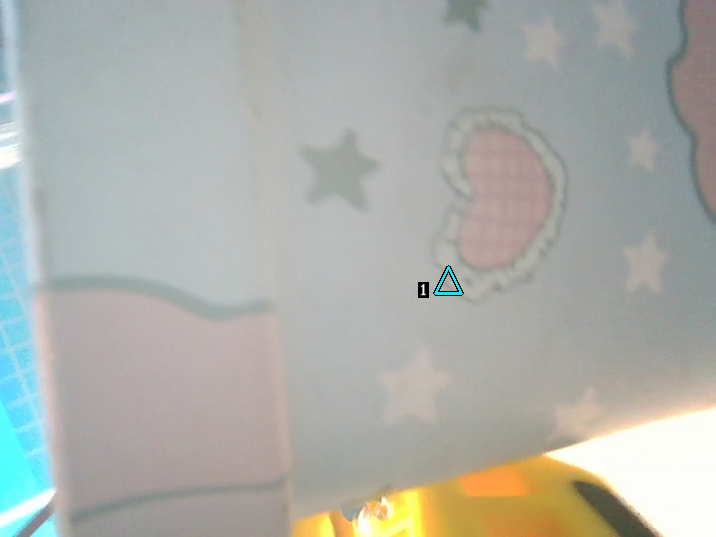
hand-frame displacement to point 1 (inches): 0.4 to the right, then 1.7 up, then 0.5 back
